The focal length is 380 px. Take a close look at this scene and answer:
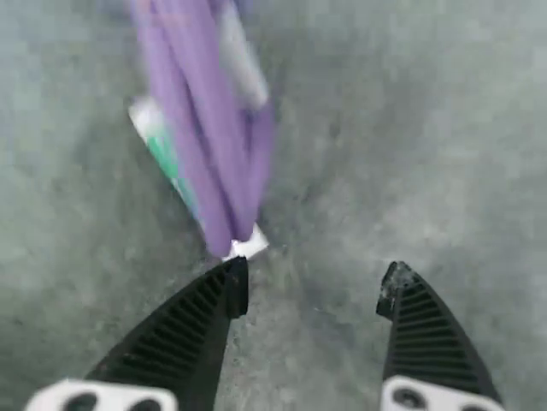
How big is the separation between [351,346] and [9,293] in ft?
0.501

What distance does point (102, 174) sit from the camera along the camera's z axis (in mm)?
184

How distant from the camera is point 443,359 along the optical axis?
8.7 cm

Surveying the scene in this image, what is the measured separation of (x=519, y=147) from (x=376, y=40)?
0.088 metres

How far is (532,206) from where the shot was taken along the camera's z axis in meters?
0.178

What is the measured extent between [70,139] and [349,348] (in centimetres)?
16.3

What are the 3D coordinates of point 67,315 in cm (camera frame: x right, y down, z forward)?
(-9.4, 4.8, 16.9)

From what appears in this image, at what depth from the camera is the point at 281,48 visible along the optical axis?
0.199 metres

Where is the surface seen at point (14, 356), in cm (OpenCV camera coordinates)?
(-11.5, 6.5, 16.5)

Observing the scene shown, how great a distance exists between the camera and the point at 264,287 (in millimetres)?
171

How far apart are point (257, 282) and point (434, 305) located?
0.277ft

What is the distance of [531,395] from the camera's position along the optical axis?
0.160m

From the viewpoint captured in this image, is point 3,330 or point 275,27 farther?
point 275,27

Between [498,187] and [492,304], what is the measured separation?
0.053 m

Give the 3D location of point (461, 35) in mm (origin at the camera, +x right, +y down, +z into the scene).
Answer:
(92, -88, 200)

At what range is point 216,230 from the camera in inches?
5.37

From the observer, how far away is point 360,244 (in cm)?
17.5

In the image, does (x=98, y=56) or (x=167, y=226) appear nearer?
(x=167, y=226)

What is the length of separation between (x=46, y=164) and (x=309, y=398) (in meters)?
0.161

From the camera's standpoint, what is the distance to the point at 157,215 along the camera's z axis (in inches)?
7.04

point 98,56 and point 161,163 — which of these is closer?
point 161,163
